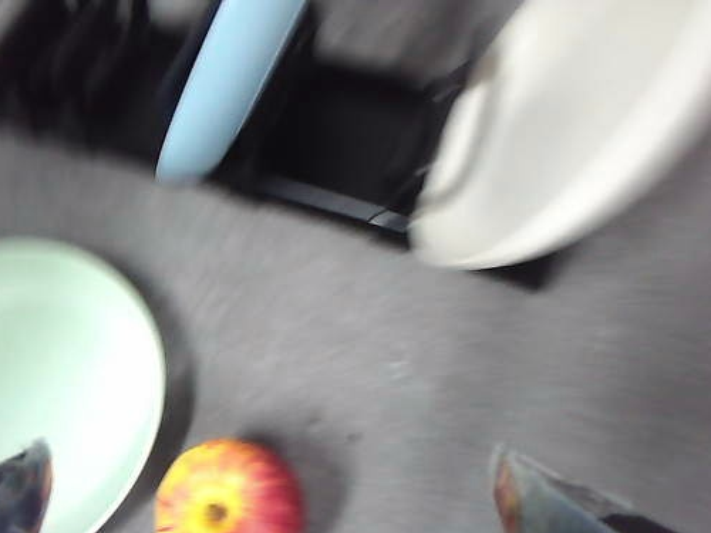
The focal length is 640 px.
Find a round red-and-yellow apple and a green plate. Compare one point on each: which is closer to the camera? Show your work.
Round red-and-yellow apple: at (231, 518), depth ≈ 28.4 cm
Green plate: at (16, 341), depth ≈ 38.9 cm
Compare the depths: 28.4 < 38.9
Answer: round red-and-yellow apple
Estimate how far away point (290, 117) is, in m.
0.41
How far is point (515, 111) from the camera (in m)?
0.37
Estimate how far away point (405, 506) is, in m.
0.33
